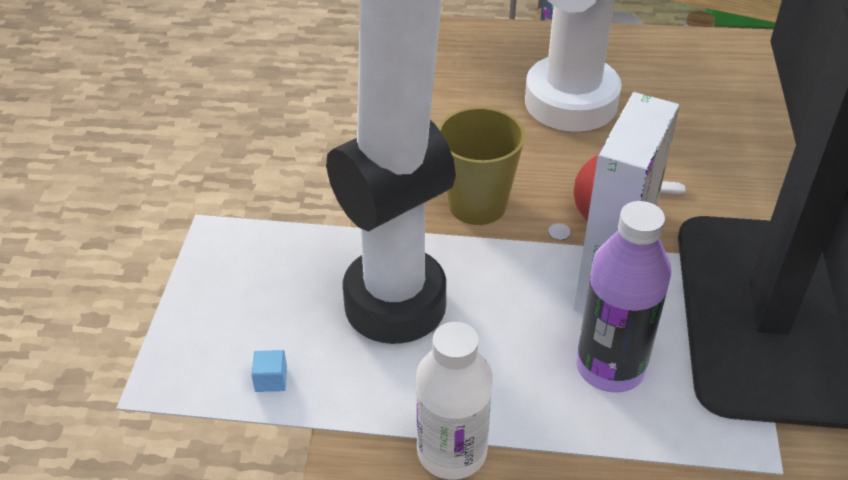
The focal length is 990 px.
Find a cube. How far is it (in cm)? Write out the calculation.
Location: (269, 370)
Opposite edges: (269, 350), (269, 391)
Size in the image = 391 - 350 = 41 px
True size ~ 3.2 cm
Depth = focal length * true size / size in the image = 990 * 3.2 / 41 = 77.3 cm
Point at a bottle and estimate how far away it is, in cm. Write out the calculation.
Location: (624, 301)
Opposite edges: (588, 287), (663, 305)
Size in the image = sqrt((663 - 588)**2 + (305 - 287)**2) = 77 px
True size ~ 5.5 cm
Depth = focal length * true size / size in the image = 990 * 5.5 / 77 = 70.7 cm
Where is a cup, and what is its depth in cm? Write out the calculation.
Location: (482, 178)
Opposite edges: (478, 107), (493, 221)
Size in the image = sqrt((493 - 478)**2 + (221 - 107)**2) = 115 px
True size ~ 10.5 cm
Depth = focal length * true size / size in the image = 990 * 10.5 / 115 = 90.4 cm
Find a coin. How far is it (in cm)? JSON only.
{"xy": [559, 232], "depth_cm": 90.4}
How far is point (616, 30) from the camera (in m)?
1.141
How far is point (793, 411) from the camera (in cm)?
75.2
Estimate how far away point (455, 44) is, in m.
1.122
